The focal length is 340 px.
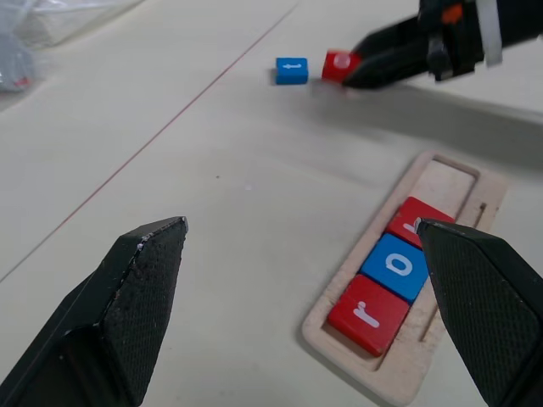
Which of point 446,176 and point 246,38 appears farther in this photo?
point 246,38

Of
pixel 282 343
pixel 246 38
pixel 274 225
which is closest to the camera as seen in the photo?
pixel 282 343

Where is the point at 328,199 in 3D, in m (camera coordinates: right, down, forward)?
(0.038, -0.003, 0.220)

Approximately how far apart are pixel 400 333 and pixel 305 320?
0.046 metres

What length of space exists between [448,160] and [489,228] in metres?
0.055

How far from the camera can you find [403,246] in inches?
7.47

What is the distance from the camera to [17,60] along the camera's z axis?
10.38 inches

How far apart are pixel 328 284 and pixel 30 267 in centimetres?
17.1

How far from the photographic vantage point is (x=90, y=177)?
0.227 metres

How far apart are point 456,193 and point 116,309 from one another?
8.45 inches

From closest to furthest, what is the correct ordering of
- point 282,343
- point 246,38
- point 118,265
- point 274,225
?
point 118,265 → point 282,343 → point 274,225 → point 246,38

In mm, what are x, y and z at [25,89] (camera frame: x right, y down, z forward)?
(-206, -97, 277)

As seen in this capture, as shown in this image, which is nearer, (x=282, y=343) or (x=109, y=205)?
(x=282, y=343)

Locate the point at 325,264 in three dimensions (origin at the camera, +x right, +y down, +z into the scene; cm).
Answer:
(3.1, 3.5, 19.2)

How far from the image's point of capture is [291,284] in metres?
0.186

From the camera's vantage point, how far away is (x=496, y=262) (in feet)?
0.223

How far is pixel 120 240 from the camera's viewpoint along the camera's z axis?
75 mm

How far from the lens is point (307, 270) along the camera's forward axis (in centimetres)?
19.1

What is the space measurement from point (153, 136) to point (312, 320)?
0.568 feet

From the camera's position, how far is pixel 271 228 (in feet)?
0.687

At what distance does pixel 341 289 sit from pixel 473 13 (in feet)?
0.576

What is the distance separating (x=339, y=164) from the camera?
0.781ft

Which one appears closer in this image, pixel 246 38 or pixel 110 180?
pixel 110 180
